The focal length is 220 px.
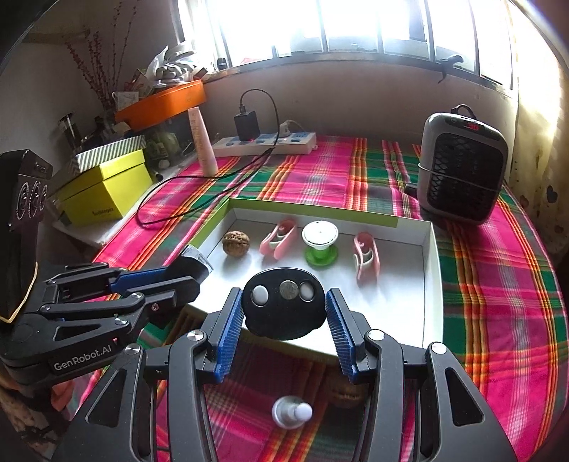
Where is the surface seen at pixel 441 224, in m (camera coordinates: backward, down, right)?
(-0.227, -0.018, 0.204)

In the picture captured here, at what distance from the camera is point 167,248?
27.9 centimetres

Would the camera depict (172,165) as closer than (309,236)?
No

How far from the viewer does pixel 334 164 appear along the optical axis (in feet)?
1.229

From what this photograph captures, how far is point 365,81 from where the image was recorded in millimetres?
406

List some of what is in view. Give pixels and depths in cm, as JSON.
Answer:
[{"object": "small silver-and-white knob", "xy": [292, 412], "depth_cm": 10.9}, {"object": "black oval disc", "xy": [283, 306], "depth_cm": 11.3}, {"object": "heater", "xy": [462, 174], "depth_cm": 18.1}]

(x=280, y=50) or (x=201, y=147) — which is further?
(x=280, y=50)

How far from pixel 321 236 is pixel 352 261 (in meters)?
0.044

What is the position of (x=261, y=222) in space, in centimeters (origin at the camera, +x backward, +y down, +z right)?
(-27.8, -2.0, -2.7)

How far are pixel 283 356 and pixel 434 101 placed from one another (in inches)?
23.98

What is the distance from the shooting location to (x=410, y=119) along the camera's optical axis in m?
0.420

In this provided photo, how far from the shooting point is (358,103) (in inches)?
17.78

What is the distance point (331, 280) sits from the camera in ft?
0.662

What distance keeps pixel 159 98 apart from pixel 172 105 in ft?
0.133

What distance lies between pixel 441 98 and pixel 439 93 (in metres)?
0.015

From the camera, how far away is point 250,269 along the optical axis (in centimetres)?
22.7

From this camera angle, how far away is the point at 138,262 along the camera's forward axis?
0.874 ft

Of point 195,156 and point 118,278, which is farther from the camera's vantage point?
point 195,156
